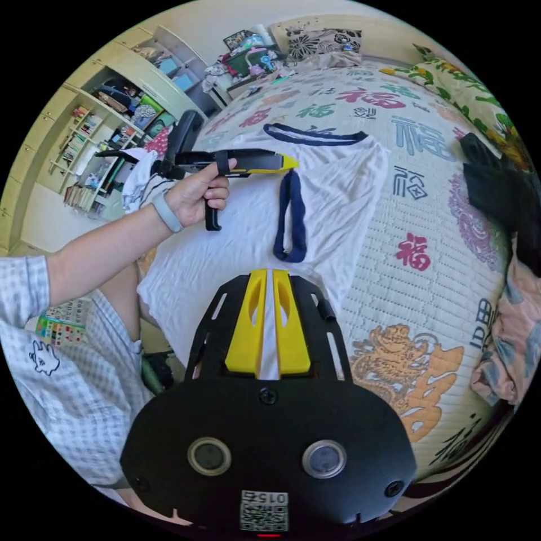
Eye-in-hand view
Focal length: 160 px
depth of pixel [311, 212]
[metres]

approximately 0.212m

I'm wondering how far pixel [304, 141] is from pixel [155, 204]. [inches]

approximately 11.9in

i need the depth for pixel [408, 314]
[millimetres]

approximately 131mm

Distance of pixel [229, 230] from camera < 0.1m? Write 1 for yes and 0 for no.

0

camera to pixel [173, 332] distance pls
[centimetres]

approximately 28.9cm

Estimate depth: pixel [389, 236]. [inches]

approximately 6.3in

